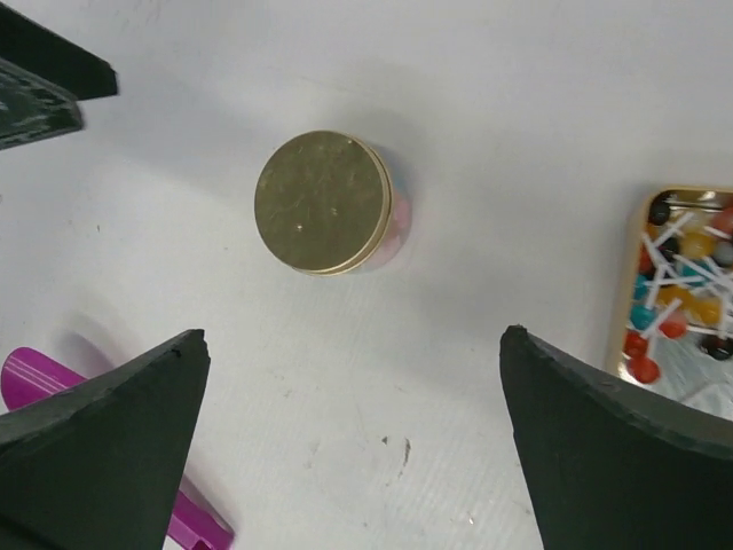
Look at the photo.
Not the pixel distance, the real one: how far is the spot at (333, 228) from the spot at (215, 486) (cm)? Approximately 23.2 cm.
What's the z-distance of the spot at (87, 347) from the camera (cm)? Approximately 42.4 cm.
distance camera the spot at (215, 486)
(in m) Approximately 0.374 m.
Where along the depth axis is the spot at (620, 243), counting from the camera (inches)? Approximately 11.5 in.
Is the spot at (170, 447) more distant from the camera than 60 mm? Yes.
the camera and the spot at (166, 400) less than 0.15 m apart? Yes.
